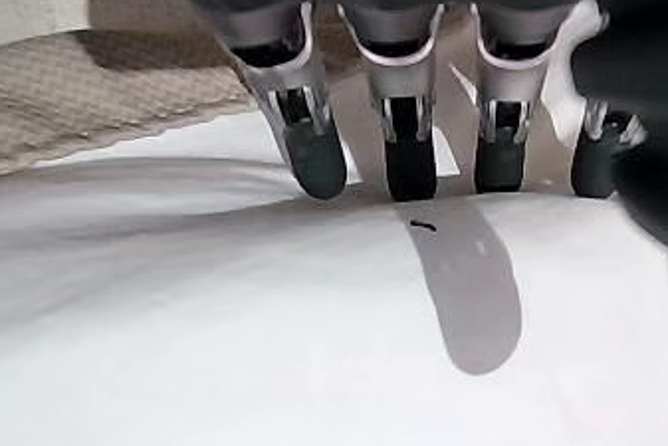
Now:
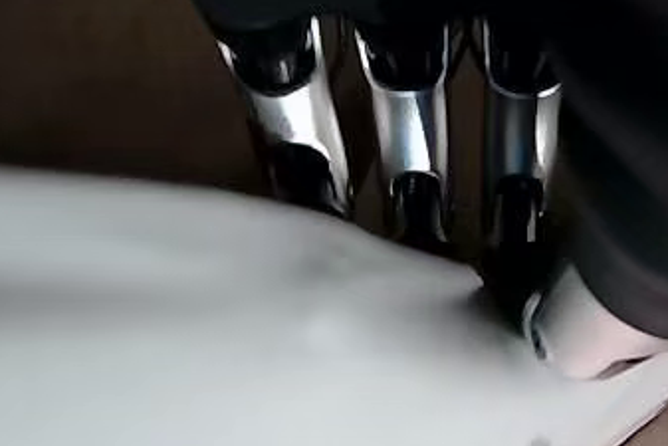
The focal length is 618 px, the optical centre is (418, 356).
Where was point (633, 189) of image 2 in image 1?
on the gripper
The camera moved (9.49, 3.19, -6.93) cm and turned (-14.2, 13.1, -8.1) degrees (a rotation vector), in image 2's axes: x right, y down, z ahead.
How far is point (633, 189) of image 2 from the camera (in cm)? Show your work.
In image 1: it moves with the camera, so can't triangulate
Depth by eye ≈ 9.7 cm
